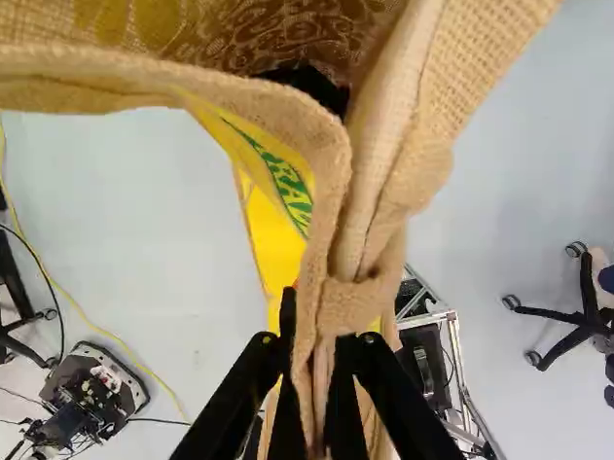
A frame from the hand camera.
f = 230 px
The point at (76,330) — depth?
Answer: 54.5 in
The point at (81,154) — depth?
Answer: 46.1 in
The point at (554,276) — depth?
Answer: 42.1 in
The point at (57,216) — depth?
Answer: 49.2 in
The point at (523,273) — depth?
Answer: 42.6 in
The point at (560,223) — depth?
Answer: 40.1 in
